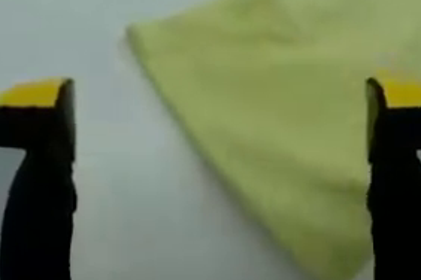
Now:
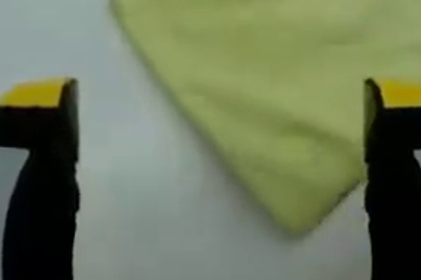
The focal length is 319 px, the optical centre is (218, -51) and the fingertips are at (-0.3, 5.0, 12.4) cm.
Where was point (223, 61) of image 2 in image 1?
[253, 109]
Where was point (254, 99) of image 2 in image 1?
[285, 152]
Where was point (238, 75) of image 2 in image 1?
[268, 125]
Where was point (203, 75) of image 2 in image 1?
[229, 122]
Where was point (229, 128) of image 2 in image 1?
[257, 184]
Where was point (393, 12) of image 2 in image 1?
out of view
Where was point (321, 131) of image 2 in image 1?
[351, 186]
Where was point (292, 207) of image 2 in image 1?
[319, 265]
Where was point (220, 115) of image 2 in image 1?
[247, 168]
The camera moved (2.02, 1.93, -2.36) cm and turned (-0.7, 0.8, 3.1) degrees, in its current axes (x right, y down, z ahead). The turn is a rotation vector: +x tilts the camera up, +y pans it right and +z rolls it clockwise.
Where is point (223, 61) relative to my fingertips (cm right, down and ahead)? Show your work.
Match in image 1: (253, 109)
Lens distortion: too large to triangulate
Depth by eye ≈ 19.5 cm
Right of the camera ≈ 0.3 cm
Down from the camera ≈ 7.2 cm
From the fingertips = (right, down, depth) − fingertips = (0.3, 7.2, 19.5) − (-0.3, 5.0, 12.4) = (0.6, 2.2, 7.1) cm
Between the fingers? no
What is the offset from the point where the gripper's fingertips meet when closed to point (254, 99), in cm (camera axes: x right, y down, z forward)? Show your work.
Match in image 1: (285, 152)
Lens distortion: too large to triangulate
Depth by eye ≈ 17.2 cm
Right of the camera ≈ 2.1 cm
Down from the camera ≈ 8.8 cm
From the fingertips = (right, down, depth) − fingertips = (2.1, 8.8, 17.2) − (-0.3, 5.0, 12.4) = (2.4, 3.8, 4.8) cm
Between the fingers? no
